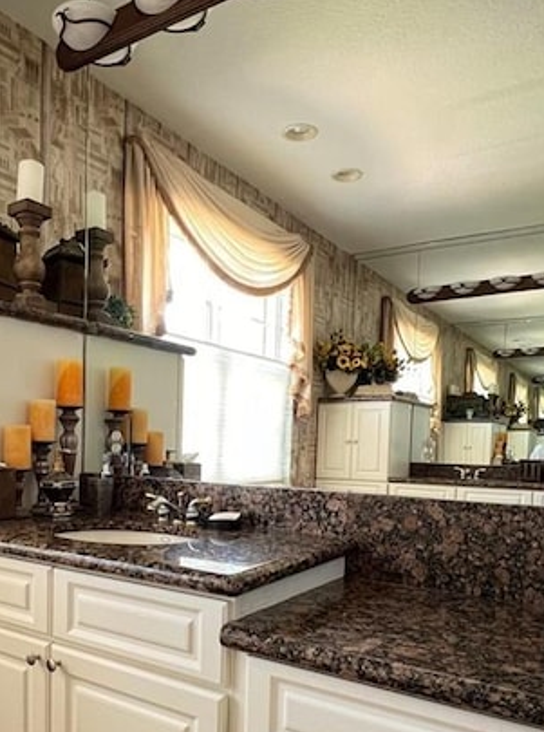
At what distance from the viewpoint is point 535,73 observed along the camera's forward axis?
1463mm

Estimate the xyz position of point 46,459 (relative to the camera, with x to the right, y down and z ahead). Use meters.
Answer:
(-0.75, 0.32, 1.88)

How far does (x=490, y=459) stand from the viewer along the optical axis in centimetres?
134

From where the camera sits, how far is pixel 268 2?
1.76m

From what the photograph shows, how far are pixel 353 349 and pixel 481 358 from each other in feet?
1.01

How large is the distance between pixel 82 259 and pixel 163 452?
76cm

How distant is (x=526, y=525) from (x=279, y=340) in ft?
2.59

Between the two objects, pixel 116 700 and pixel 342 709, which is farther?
pixel 116 700

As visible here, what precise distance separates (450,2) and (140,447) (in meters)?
1.36

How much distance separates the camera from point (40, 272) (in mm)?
2016

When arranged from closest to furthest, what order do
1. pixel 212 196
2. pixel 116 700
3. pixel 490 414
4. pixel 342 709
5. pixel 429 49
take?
pixel 342 709
pixel 116 700
pixel 490 414
pixel 429 49
pixel 212 196

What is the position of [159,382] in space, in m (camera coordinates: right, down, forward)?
(-0.36, 0.07, 1.88)

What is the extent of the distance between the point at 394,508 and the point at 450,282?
0.52 meters

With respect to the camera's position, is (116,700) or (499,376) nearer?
(116,700)

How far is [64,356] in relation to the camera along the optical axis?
1991 millimetres

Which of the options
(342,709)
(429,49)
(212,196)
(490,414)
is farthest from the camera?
(212,196)

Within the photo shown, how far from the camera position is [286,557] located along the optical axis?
1216 mm

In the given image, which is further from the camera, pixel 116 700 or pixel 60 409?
pixel 60 409

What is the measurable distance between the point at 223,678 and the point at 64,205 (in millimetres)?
1814

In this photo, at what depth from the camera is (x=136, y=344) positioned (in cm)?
195

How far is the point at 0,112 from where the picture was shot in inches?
93.5

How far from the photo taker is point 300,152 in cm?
178

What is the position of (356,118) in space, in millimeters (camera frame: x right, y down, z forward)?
(193, -590, 1698)
